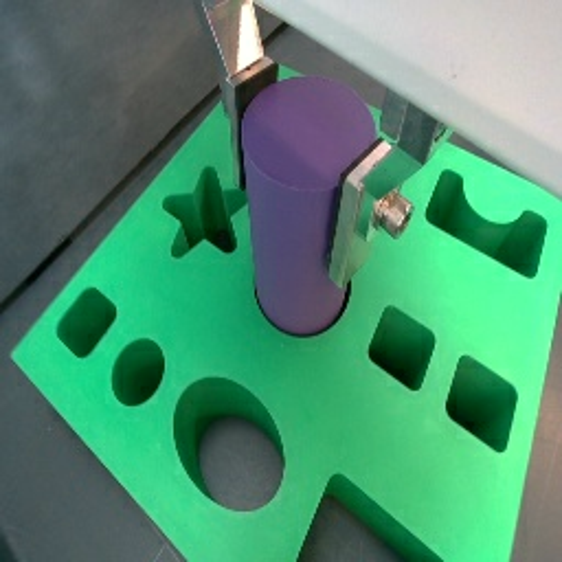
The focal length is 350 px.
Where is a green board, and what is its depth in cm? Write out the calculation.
Pixel: (132, 308)
Endpoints: (49, 308), (541, 384)
Span in pixels = sqrt((541 - 49)^2 + (384 - 308)^2) = 498 px
True span: about 25.1 cm
Depth = focal length * true span / span in pixels = 350 * 25.1 / 498 = 17.6 cm
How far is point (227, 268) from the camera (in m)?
0.192
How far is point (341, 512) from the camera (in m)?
0.183
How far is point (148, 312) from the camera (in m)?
0.183
